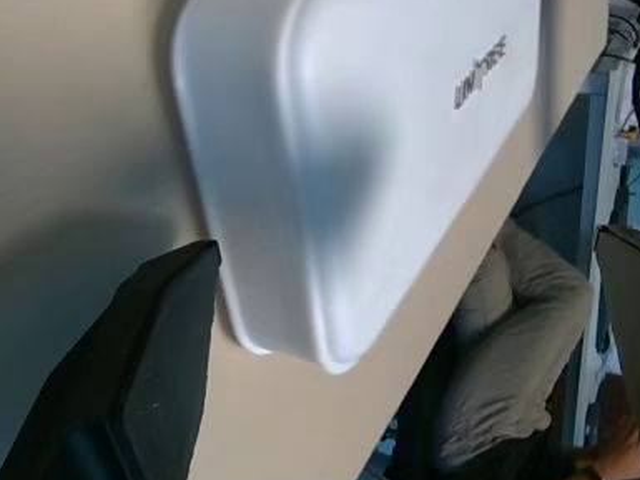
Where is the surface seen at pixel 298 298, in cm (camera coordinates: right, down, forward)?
(-0.4, 1.2, 13.7)

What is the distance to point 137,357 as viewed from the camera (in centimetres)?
8.6

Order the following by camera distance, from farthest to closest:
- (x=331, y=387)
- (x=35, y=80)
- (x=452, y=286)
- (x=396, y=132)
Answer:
(x=452, y=286) → (x=331, y=387) → (x=396, y=132) → (x=35, y=80)

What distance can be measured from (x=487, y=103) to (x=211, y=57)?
0.360 feet

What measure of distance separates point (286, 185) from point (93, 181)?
0.110ft

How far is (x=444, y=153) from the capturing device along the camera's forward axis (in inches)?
6.85

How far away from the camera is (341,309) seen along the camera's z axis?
14.1 centimetres

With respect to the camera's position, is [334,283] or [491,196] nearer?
[334,283]

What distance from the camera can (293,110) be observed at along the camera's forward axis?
0.379ft

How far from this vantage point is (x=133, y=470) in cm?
8.1

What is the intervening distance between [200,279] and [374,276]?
51 mm

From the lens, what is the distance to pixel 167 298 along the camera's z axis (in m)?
0.097

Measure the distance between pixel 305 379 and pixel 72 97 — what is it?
0.385 ft

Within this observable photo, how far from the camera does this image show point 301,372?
0.645 feet

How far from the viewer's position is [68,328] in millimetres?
119

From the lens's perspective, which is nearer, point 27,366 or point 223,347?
point 27,366

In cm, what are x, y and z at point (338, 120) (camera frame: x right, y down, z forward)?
(0.4, -2.3, 12.3)

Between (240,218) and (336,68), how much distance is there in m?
0.036

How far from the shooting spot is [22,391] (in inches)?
4.46

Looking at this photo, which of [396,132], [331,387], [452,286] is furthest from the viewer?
[452,286]

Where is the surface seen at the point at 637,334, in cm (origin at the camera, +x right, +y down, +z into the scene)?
(5.1, 1.5, 10.2)

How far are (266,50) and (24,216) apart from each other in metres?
0.048

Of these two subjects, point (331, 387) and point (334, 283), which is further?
point (331, 387)
